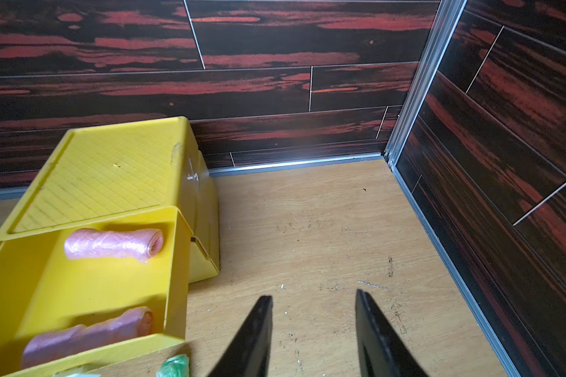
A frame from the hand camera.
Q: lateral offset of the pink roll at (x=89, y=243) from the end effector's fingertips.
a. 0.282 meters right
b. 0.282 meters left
b.

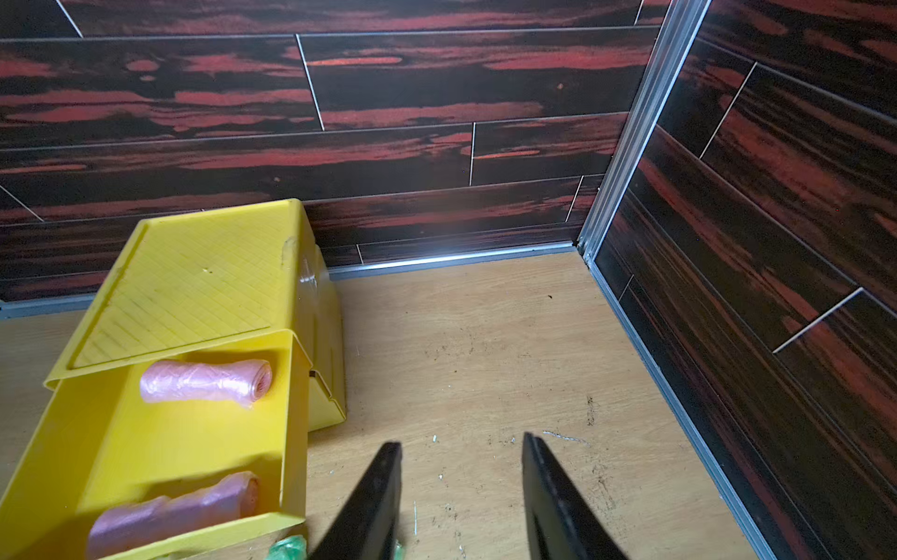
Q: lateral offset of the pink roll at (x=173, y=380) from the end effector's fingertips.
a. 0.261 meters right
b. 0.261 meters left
b.

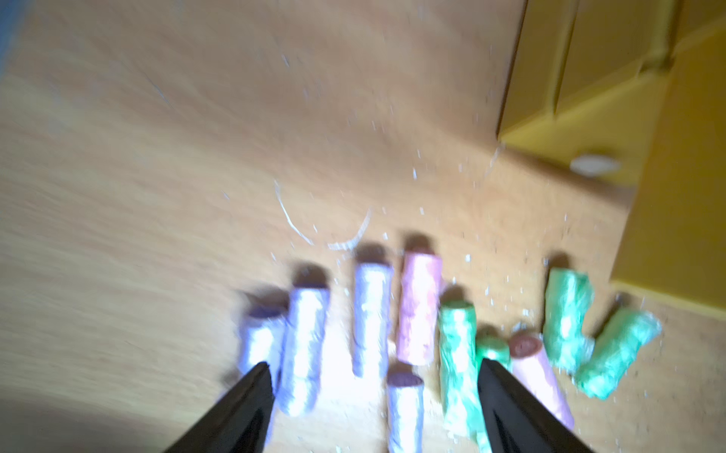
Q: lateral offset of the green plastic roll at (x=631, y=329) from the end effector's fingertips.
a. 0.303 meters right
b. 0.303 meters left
a.

